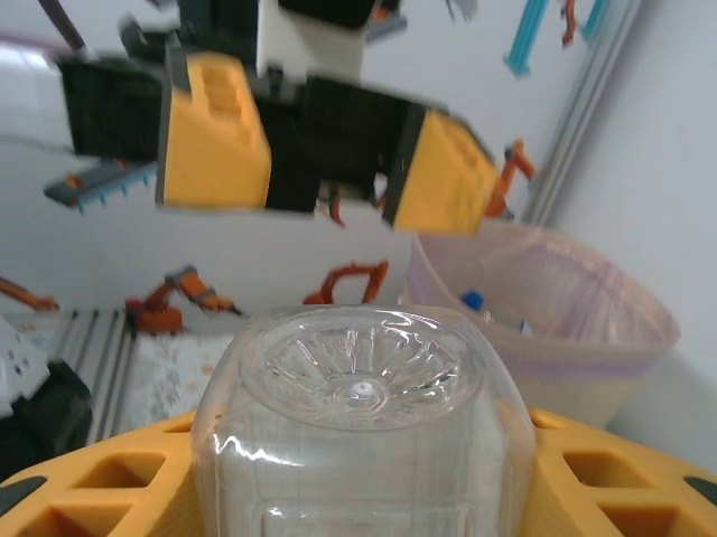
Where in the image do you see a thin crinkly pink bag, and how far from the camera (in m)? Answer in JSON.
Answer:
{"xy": [583, 291], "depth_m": 0.557}

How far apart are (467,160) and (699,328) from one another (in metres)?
0.630

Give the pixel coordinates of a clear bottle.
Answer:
(359, 414)

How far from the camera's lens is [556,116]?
2.556 ft

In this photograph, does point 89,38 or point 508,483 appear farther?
point 89,38

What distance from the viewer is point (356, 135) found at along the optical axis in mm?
217

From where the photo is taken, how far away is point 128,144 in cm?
26.1

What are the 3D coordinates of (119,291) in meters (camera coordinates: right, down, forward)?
(-0.396, 0.039, 0.723)

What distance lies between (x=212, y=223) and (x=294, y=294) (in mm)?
205

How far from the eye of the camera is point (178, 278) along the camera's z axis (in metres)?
0.741

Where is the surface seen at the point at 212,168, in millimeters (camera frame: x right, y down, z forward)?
(-45, -30, 134)

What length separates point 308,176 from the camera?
8.53 inches

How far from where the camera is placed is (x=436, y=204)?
0.196 m

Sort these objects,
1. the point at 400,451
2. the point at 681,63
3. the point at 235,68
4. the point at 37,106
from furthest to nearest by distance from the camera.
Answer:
the point at 681,63
the point at 37,106
the point at 235,68
the point at 400,451

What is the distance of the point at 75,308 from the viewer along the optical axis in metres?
0.716

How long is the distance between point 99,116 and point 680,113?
2.503ft

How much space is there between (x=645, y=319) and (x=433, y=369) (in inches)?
18.99

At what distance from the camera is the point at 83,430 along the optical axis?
1.547 ft

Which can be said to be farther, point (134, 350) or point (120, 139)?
point (134, 350)
